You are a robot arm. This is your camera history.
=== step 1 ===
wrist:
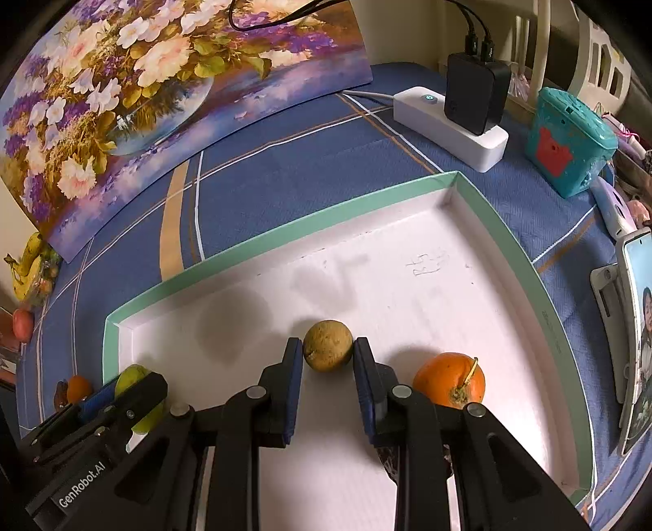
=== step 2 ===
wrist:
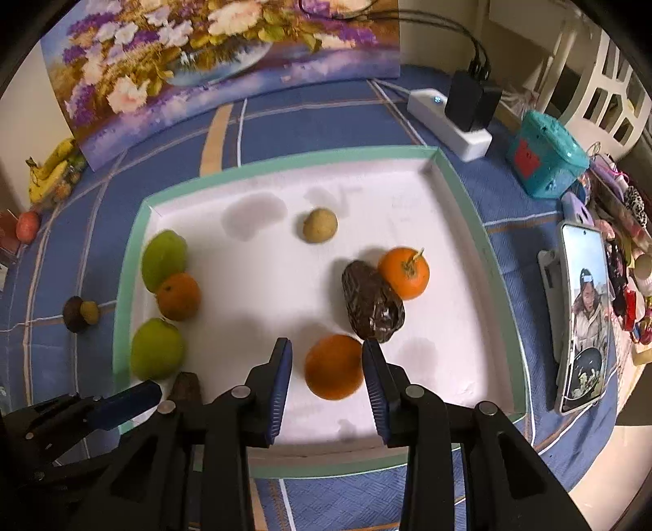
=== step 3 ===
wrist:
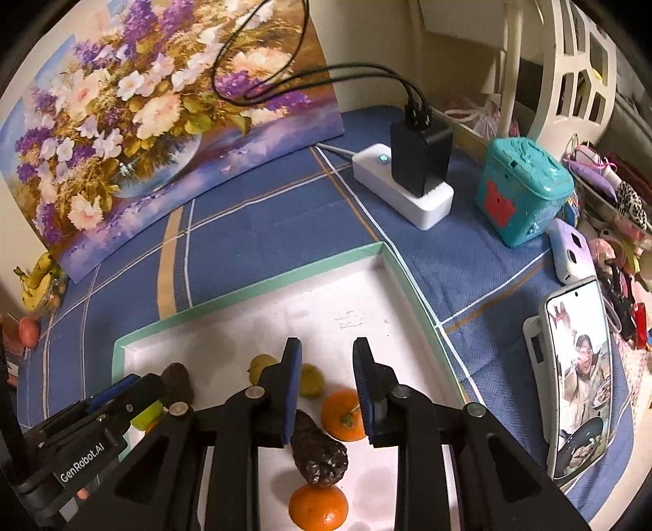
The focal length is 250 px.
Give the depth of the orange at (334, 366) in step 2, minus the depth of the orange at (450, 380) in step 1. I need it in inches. 1.0 inches.
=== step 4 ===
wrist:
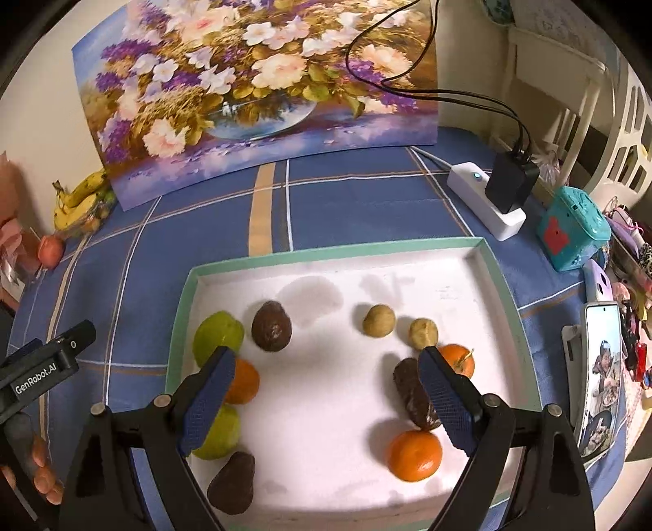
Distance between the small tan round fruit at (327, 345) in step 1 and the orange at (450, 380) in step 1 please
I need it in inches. Approx. 2.2 inches.
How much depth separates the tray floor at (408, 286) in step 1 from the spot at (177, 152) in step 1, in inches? Approx. 4.4 inches.
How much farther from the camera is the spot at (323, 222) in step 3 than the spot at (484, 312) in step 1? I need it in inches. 5.0 inches.
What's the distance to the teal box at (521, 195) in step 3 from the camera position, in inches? Approx. 6.0 inches.
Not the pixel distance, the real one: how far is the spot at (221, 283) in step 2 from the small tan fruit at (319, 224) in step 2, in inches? Approx. 3.5 inches.
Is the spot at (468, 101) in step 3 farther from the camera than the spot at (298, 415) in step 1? Yep.
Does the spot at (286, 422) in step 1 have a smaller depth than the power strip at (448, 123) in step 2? Yep.
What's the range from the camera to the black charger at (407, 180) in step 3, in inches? Approx. 8.1 inches.
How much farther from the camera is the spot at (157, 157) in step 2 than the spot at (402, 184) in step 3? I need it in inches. 1.7 inches.
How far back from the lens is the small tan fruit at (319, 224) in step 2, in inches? Approx. 6.9 inches.
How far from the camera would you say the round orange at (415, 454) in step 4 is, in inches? Approx. 4.8 inches.
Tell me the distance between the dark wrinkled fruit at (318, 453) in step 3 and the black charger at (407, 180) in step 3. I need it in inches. Approx. 8.8 inches.
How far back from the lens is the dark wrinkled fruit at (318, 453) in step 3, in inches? Approx. 4.7 inches.
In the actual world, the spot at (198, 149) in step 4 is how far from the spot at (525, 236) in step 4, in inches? Approx. 19.2 inches.
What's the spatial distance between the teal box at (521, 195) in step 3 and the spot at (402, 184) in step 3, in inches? Approx. 4.5 inches.
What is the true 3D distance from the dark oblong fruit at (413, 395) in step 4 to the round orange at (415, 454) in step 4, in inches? Approx. 1.7 inches.
